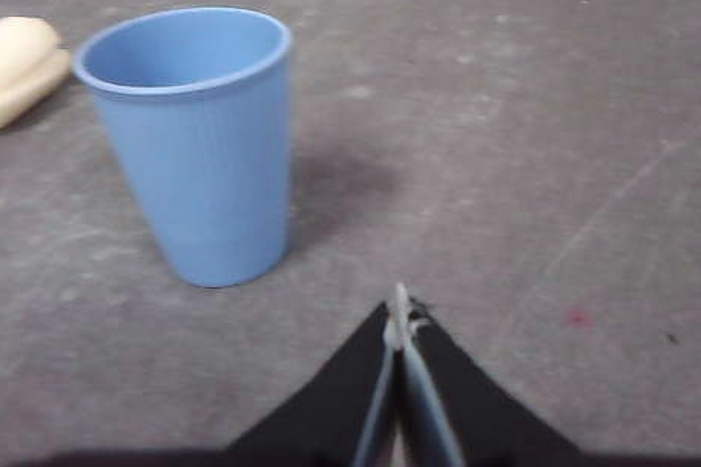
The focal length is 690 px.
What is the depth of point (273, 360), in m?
0.280
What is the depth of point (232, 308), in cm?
30.6
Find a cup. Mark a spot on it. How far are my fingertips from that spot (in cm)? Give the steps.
Where the fingertips would meet: at (399, 318), depth ≈ 13.4 cm
Cup: at (198, 142), depth ≈ 25.6 cm
Ahead = object depth - fingertip depth = 25.6 - 13.4 = 12.2 cm
Right of the fingertips ≈ -7.5 cm
Down from the fingertips ≈ -4.2 cm
Straight-line distance = sqrt(ahead^2 + right^2 + down^2) = sqrt(12.2^2 + (-7.5)^2 + (-4.2)^2) = 14.9 cm
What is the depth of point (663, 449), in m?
0.241
